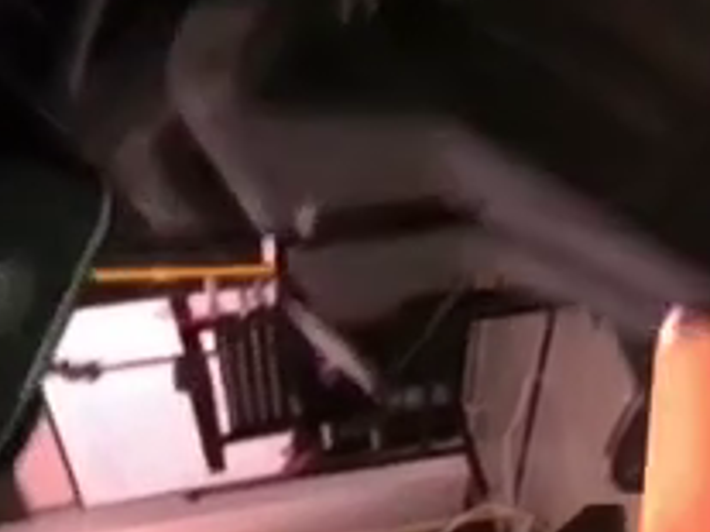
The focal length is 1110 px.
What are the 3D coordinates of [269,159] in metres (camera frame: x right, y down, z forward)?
(-0.008, -0.010, 0.116)

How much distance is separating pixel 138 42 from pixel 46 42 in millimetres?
11

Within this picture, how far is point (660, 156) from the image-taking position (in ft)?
0.352

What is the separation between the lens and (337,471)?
17.196 feet

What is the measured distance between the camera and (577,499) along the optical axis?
12.520ft

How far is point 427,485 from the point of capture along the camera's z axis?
5.143 m

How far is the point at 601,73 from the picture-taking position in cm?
10.9

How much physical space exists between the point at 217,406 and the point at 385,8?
254.2 centimetres

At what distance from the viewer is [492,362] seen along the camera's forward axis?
15.567 ft

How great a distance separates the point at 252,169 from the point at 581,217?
3.3cm

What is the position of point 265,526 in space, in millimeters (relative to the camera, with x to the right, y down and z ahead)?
(-366, 1129, 4955)

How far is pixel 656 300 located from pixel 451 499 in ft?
16.642

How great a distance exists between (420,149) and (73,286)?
0.192 ft

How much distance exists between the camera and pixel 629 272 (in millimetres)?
111

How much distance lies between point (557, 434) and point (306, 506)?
1506mm

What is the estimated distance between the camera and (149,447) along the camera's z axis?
4.939 m

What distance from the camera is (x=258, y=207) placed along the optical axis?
0.126 m

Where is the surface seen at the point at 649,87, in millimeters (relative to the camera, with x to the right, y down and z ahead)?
(29, -18, 108)
